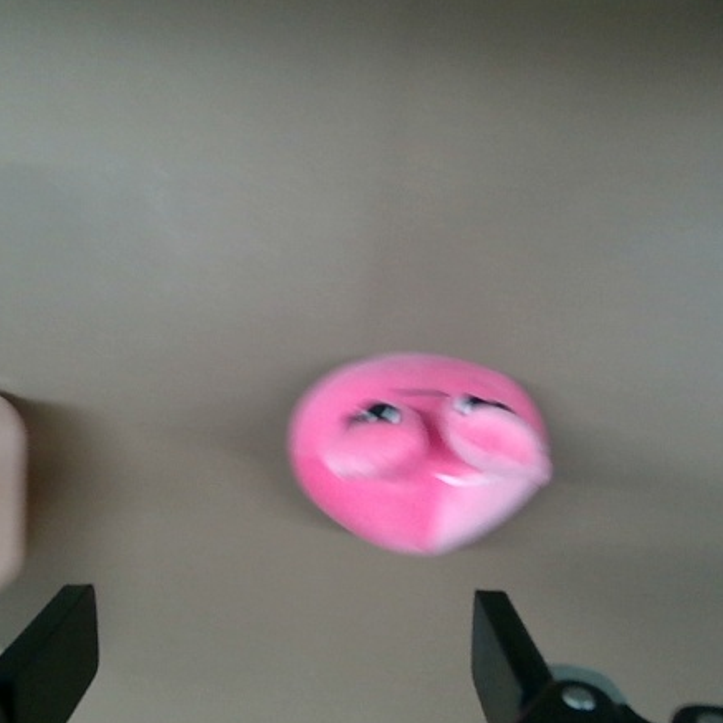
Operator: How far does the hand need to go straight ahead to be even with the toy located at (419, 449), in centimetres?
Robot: 20.8 cm
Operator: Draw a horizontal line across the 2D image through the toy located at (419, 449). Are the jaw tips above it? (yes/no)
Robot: no
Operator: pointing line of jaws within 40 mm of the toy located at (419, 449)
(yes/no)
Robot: no
